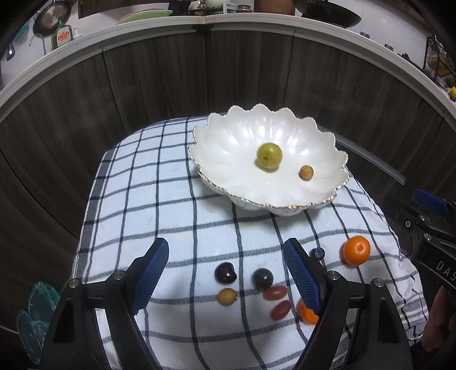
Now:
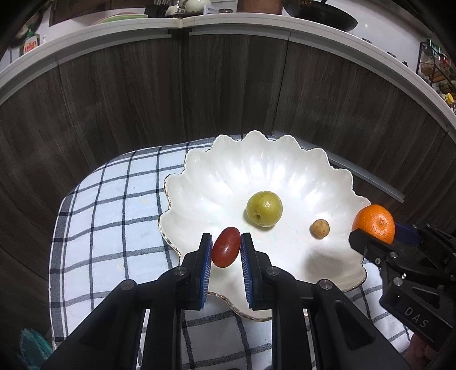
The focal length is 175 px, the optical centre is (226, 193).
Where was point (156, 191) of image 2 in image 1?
[185, 144]
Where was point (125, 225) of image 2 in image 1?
[159, 165]
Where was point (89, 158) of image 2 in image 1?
[126, 127]
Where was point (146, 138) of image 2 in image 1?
[174, 114]
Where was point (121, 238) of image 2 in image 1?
[155, 172]
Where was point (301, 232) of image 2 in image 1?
[292, 175]
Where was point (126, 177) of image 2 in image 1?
[161, 136]
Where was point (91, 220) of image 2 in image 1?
[131, 163]
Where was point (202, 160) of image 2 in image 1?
[219, 120]
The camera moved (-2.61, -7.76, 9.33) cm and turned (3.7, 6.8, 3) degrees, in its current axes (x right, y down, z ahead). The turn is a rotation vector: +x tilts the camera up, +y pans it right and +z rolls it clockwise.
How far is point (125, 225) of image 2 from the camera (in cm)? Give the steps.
Match in image 1: (159, 165)
Lens distortion: too large to triangulate
Depth by eye ≈ 22.9 cm
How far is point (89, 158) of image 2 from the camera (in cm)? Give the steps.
Match in image 1: (126, 127)
Lens distortion: too large to triangulate
Depth by eye ≈ 38.2 cm
